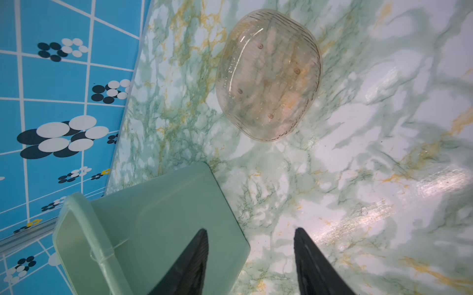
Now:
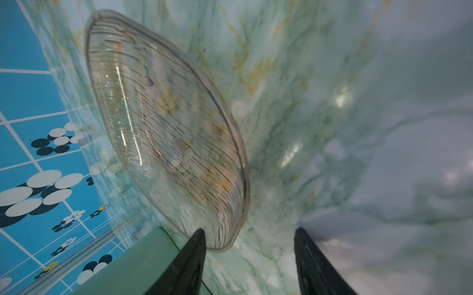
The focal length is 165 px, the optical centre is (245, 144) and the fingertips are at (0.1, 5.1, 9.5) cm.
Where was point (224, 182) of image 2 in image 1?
[290, 103]
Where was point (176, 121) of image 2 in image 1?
[269, 69]
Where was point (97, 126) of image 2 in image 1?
[177, 78]
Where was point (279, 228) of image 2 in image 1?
[317, 124]
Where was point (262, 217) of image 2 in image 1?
[308, 120]
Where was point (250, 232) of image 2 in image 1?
[296, 134]
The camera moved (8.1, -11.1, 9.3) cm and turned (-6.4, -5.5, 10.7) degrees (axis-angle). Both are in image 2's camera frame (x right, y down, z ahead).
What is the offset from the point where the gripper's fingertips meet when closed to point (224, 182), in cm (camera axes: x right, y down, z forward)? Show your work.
Match in image 1: (290, 103)
Lens distortion: small
With the camera's turn undone = (290, 103) rotated by (6.4, 5.5, -10.7) degrees = (299, 71)
Disparity in y = 71 - 182 = -111 px
Pixels from centre = 71 - 144 = -73 px
Depth = (focal length · move down - pixels from centre · move ahead) / disparity = (165 · (-11.1) - (-73) · 9.3) / (-111) = (-1831.5 - (-678.9)) / (-111) = -1152.6 / (-111) = 10.4 cm
Right of the camera = (x - centre x) · depth / focal length = (224 - 245) · 10.4 / 165 = -1.3 cm
Down from the camera = (y - centre y) · depth / focal length = (182 - 144) · 10.4 / 165 = 2.4 cm
From the fingertips = (right, down, depth) - fingertips = (-1.3, 2.4, 10.4) - (0.1, 5.1, 9.5) = (-1.4, -2.7, 0.9) cm
Between the fingers? no
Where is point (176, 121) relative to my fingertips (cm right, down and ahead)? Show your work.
Match in image 1: (269, 69)
Lens distortion: small
With the camera's turn undone = (269, 69) rotated by (6.4, 5.5, -10.7) degrees = (270, 39)
Disparity in x = 270 - 176 = 94 px
Pixels from centre = 270 - 245 = 25 px
Depth = (focal length · move right - pixels from centre · move ahead) / disparity = (165 · 8.1 - 25 · 9.3) / 94 = (1336.5 - 232.5) / 94 = 1104 / 94 = 11.7 cm
Right of the camera = (x - centre x) · depth / focal length = (176 - 245) · 11.7 / 165 = -4.9 cm
Down from the camera = (y - centre y) · depth / focal length = (121 - 144) · 11.7 / 165 = -1.6 cm
From the fingertips = (right, down, depth) - fingertips = (-4.9, -1.6, 11.7) - (0.1, 5.1, 9.5) = (-5.0, -6.7, 2.2) cm
Between the fingers? no
